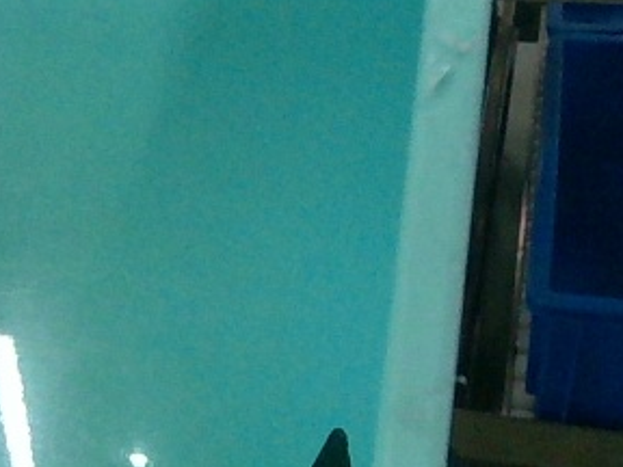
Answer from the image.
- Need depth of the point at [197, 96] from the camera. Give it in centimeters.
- 16.3cm
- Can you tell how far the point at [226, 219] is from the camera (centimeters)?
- 15.7cm
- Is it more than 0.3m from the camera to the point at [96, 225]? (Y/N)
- N
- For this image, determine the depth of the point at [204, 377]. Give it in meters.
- 0.151m
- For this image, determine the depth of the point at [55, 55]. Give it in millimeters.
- 171mm
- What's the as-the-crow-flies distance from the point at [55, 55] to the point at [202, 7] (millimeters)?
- 30mm
